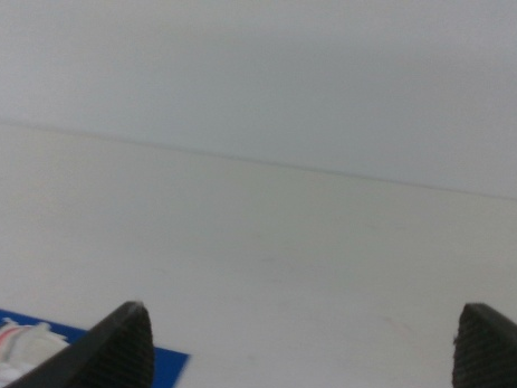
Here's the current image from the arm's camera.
Q: How far do the fingertips need to slide left or right to match up with the shoe located at (17, 349) (inches)? Answer in a sentence.
A: To be in line with the shoe located at (17, 349), the fingertips should slide 7.8 inches left.
Q: How far off is the shoe located at (17, 349) from whoever took this picture (inches)? Answer in a sentence.
A: From where the picture was taken, the shoe located at (17, 349) is about 14.8 inches away.
